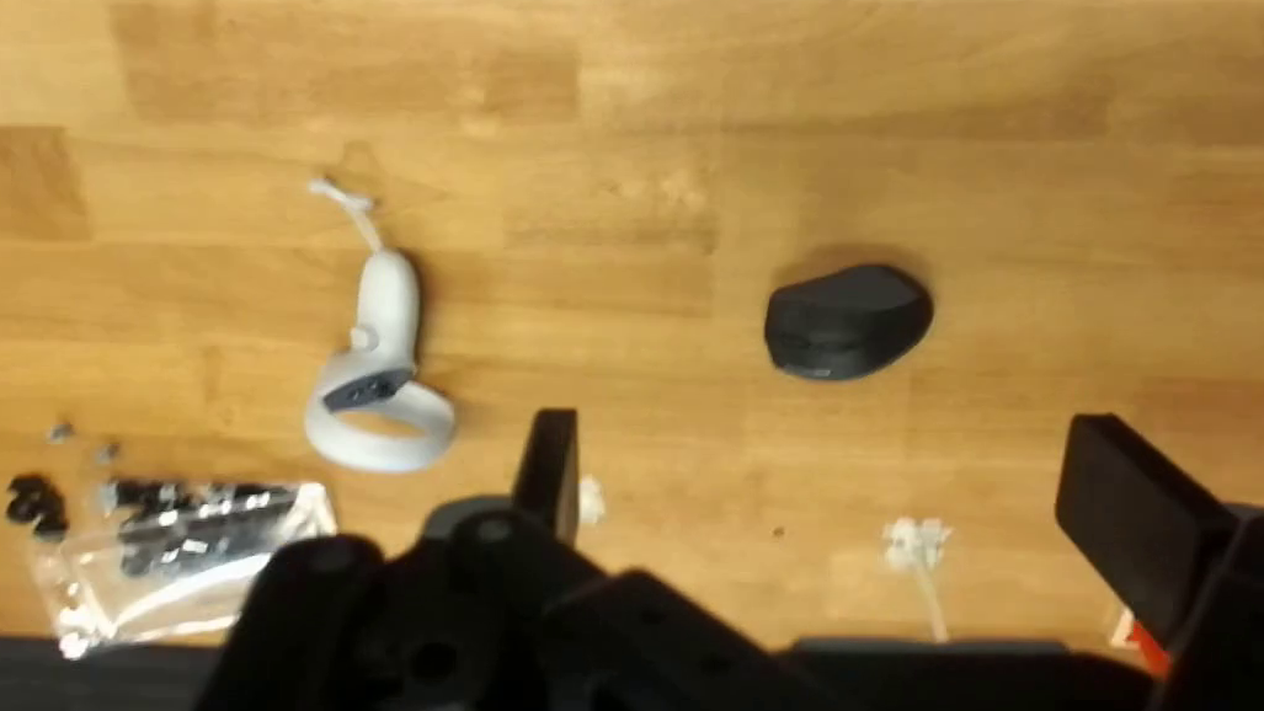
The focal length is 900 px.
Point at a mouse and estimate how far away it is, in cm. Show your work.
Position in the image: (848, 321)
Endpoints: (766, 348), (933, 300)
Span in pixels = sqrt((933 - 766)^2 + (348 - 300)^2) = 174 px
Real span ≈ 10.6 cm
Distance = focal length * real span / span in pixels = 900 * 10.6 / 174 = 54.8 cm
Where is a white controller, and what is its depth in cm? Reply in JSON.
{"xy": [387, 324], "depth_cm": 58.0}
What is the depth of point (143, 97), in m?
0.551
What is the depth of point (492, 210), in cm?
56.8
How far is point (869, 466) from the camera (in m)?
0.635
